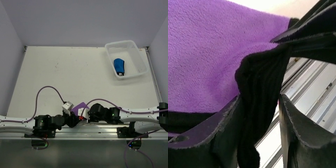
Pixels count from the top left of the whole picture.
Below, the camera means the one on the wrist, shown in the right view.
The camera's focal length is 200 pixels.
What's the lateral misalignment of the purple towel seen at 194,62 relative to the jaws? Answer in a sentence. My estimate is 2.4 inches to the left.
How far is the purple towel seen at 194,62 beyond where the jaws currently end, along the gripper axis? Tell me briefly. Around 1.5 inches to go.
